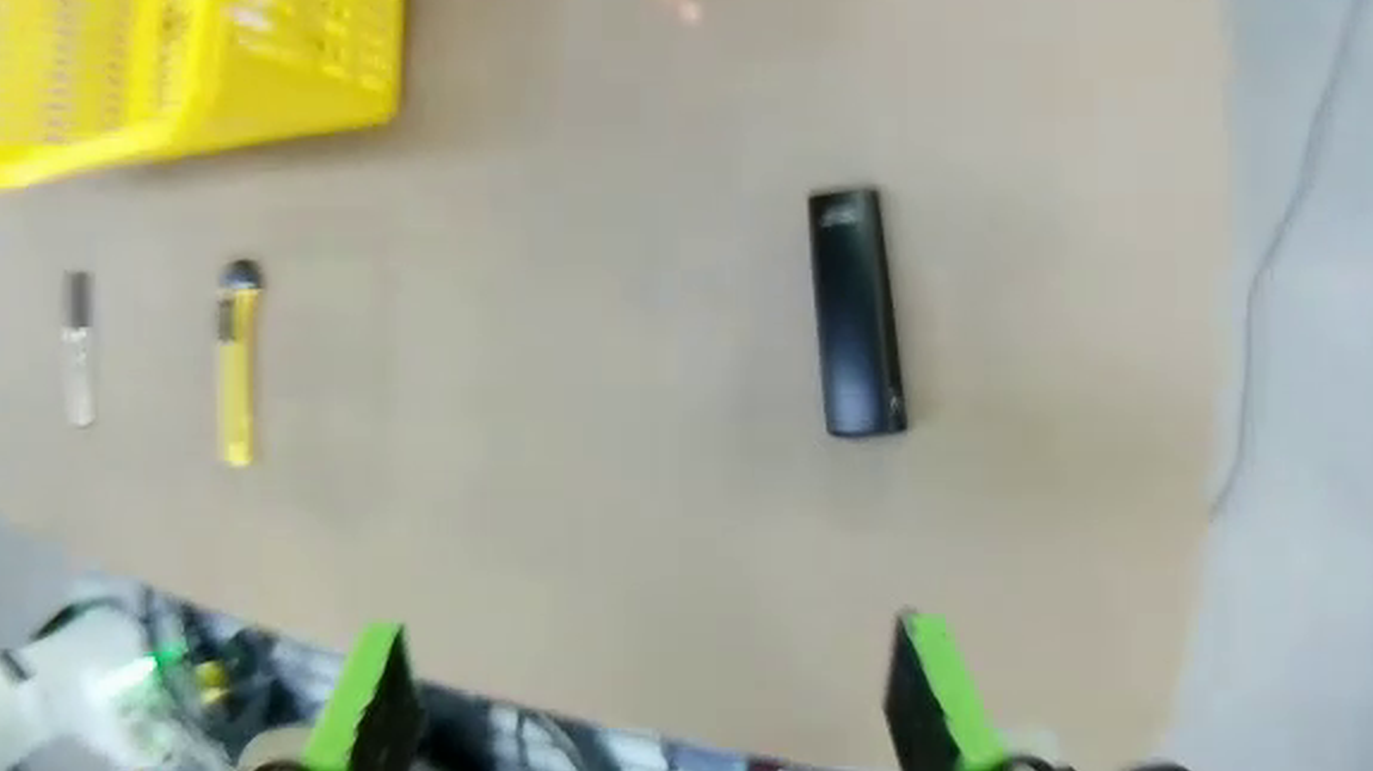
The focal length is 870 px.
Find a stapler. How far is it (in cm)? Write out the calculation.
Location: (853, 313)
Edge pixels: (843, 189), (868, 438)
Span in pixels = sqrt((868 - 843)^2 + (438 - 189)^2) = 250 px
Actual span: about 11.0 cm
Depth = focal length * actual span / span in pixels = 870 * 11.0 / 250 = 38.3 cm
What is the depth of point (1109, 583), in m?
0.375
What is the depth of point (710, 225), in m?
0.434
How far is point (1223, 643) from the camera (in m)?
1.115
